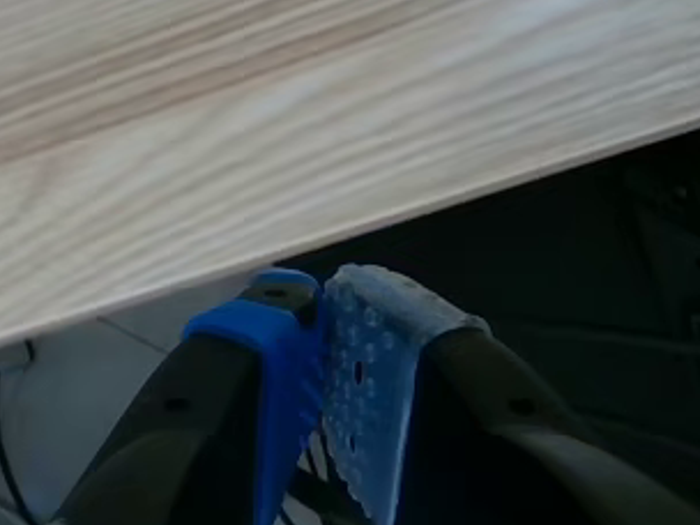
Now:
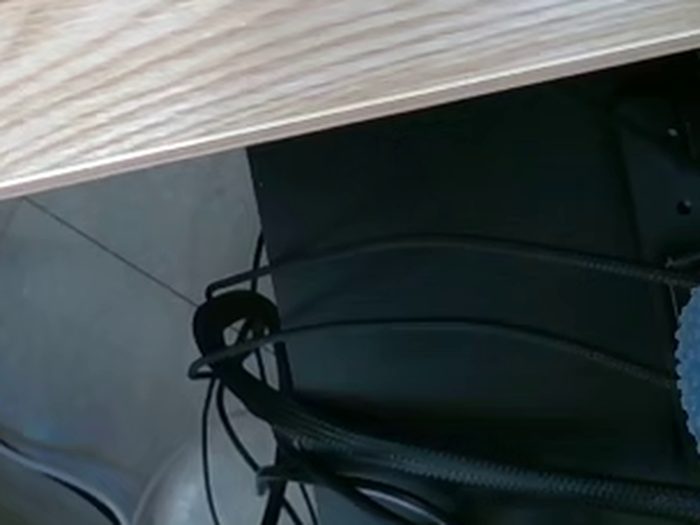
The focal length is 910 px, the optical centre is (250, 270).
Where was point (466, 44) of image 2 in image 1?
[448, 158]
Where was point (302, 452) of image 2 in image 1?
out of view
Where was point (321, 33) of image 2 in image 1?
[312, 160]
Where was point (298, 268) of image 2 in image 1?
hidden
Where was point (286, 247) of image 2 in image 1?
hidden
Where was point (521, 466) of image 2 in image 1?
out of view
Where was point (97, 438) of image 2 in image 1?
out of view
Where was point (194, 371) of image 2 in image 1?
hidden
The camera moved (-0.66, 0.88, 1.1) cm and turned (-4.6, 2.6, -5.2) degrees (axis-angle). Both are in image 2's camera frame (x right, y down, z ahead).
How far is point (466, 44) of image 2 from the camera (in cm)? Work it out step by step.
Same point in image 1: (448, 158)
Lens distortion: small
Without the rotation = (448, 158) rotated by (4.6, -2.6, 5.2) degrees = (420, 101)
Disparity in y = 101 − 44 = 57 px
Pixels from centre = 101 − 270 = -169 px
Depth = (focal length × move down − pixels from centre × move ahead) ÷ disparity = (910 × 0.88 − (-169) × 1.1) ÷ 57 = (800.8 − (-185.9)) ÷ 57 = 986.7 ÷ 57 = 17.3 cm
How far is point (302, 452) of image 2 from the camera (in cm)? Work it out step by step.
Same point in image 1: out of view, so can't triangulate
Estimated depth ≈ 39.5 cm
